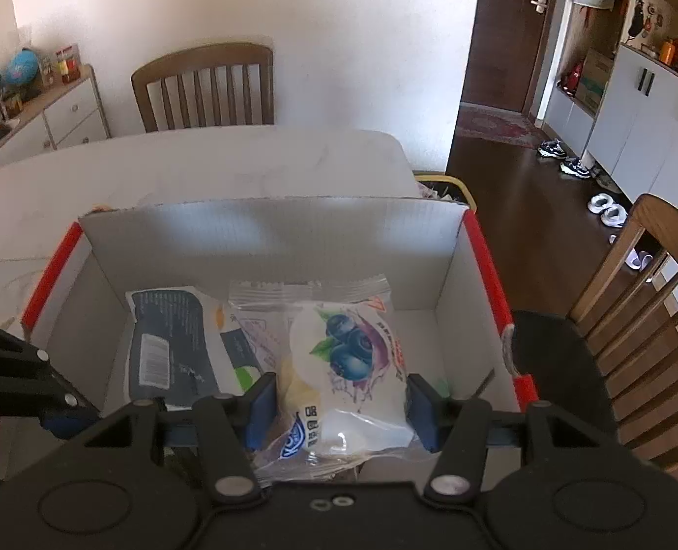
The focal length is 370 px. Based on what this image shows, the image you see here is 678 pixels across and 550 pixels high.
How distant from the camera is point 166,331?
0.220 meters

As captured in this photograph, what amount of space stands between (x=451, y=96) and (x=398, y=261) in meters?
1.068

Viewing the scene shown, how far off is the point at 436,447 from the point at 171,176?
1.545 feet

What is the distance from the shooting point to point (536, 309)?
127.1 cm

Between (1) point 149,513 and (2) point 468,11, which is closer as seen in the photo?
(1) point 149,513

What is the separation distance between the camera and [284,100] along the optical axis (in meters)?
1.118

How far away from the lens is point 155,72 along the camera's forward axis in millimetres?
899

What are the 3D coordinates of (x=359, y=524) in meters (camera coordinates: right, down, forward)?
(0.003, 0.037, 0.045)

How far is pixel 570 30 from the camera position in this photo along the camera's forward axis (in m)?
1.790

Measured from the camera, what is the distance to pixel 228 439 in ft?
0.235

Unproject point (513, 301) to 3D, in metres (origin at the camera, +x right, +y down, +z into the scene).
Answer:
(0.670, 0.097, 1.294)

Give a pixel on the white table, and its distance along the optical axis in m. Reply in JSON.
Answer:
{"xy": [205, 166], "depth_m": 0.459}

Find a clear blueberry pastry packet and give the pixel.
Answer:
[342,353]

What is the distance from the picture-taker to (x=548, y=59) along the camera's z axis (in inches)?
81.59

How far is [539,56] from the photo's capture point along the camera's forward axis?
2149 millimetres

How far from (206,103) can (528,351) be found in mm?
1160

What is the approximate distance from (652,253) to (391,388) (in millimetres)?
2085

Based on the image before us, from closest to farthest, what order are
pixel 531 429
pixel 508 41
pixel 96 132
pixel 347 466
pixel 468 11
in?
pixel 531 429 → pixel 347 466 → pixel 468 11 → pixel 96 132 → pixel 508 41

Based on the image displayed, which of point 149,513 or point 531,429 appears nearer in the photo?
point 149,513
